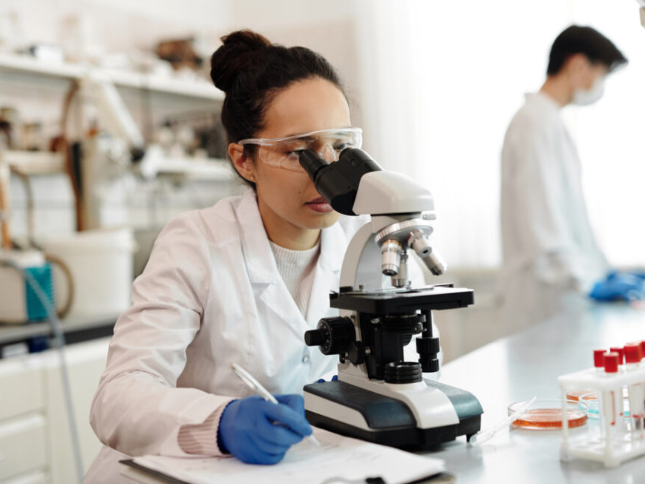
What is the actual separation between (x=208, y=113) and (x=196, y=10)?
75cm

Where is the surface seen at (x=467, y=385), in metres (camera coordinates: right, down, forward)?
(0.28, 0.28, 1.37)

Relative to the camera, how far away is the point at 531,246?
8.34ft

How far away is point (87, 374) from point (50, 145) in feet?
3.69

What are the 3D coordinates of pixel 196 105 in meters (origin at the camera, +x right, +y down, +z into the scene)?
(-0.71, -0.77, 3.95)

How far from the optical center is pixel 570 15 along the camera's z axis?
11.7ft

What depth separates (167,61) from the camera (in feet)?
12.1

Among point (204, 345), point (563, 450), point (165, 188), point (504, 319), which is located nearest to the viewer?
point (563, 450)

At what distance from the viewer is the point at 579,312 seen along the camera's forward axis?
2.38 metres

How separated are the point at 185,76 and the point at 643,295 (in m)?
2.43

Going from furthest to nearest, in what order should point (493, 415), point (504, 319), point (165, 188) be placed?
point (165, 188) > point (504, 319) > point (493, 415)

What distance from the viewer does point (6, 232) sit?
265cm

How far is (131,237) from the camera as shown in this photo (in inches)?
123

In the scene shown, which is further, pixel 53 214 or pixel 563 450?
pixel 53 214

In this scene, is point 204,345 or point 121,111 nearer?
point 204,345

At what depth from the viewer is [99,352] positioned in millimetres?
2561

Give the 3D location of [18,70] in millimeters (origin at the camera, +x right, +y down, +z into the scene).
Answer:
(-1255, -710, 2933)

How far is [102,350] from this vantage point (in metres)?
2.58

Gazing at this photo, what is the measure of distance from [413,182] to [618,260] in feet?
9.44

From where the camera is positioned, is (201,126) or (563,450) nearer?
(563,450)

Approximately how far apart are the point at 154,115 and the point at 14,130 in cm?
101

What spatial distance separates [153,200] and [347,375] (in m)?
2.78

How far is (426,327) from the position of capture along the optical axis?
1026mm
